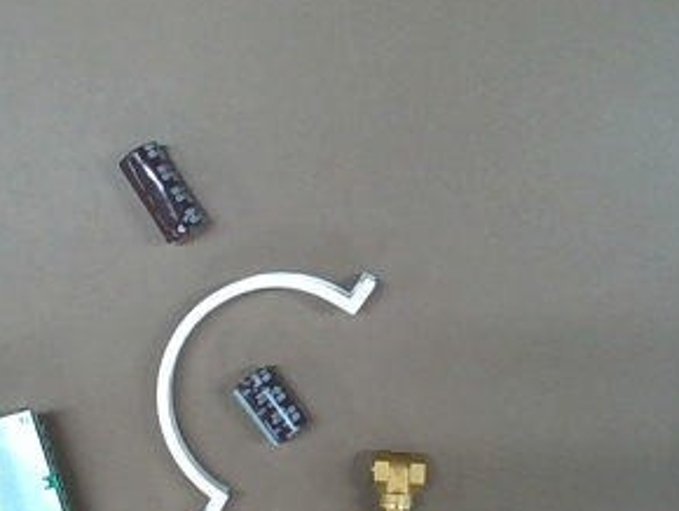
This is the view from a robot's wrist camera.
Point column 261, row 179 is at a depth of 61.0 cm.
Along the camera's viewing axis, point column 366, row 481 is 61.9 cm out.
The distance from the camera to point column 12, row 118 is 59.7 cm.
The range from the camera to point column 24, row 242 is 60.0 cm.
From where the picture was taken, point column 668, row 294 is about 62.9 cm away.
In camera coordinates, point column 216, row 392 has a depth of 61.1 cm.
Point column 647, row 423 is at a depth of 63.0 cm.
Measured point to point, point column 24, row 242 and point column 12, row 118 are 8.2 cm apart.
